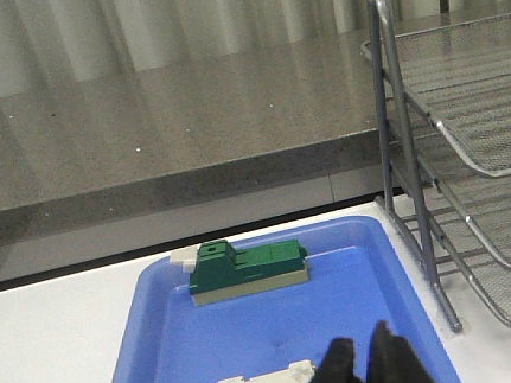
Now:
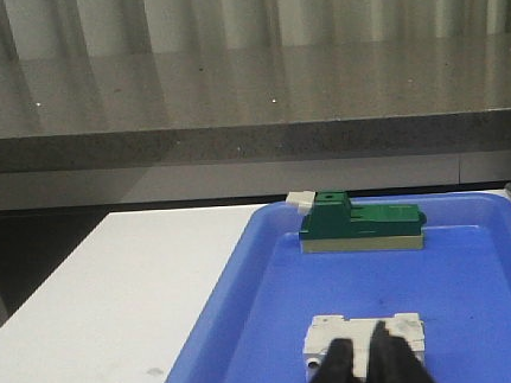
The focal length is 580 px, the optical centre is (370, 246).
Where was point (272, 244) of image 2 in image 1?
[164, 303]
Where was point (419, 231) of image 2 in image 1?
[302, 265]
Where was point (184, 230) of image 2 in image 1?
[72, 301]
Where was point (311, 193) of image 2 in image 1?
[193, 249]
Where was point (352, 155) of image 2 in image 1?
[227, 195]
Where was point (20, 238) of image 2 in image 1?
out of view
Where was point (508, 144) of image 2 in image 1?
[370, 161]
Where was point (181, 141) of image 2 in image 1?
[50, 212]
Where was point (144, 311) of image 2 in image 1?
out of view
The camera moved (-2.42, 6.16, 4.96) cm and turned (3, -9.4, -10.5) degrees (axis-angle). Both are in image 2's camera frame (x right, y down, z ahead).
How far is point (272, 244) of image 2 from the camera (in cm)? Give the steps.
Same point in image 1: (164, 303)
Lens distortion: small
Without the rotation = (164, 303) rotated by (-3, 9.4, 10.5) degrees = (256, 302)
Shift in y = 302 - 244 = 58 px
Pixels from centre = 302 - 246 = 56 px
Depth = (focal length * move down - pixels from centre * move ahead) / shift = (580 * 6.16 - 56 * 4.96) / 58 = (3572.8 - 277.76) / 58 = 3295.04 / 58 = 56.8 cm
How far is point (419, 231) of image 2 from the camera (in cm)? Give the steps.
Same point in image 1: (302, 265)
Lens distortion: small
Without the rotation = (302, 265) rotated by (-3, 9.4, 10.5) degrees = (392, 291)
Shift in y = 291 - 231 = 60 px
Pixels from centre = 291 - 246 = 45 px
Depth = (focal length * move down - pixels from centre * move ahead) / shift = (580 * 6.16 - 45 * 4.96) / 60 = (3572.8 - 223.2) / 60 = 3349.6 / 60 = 55.8 cm
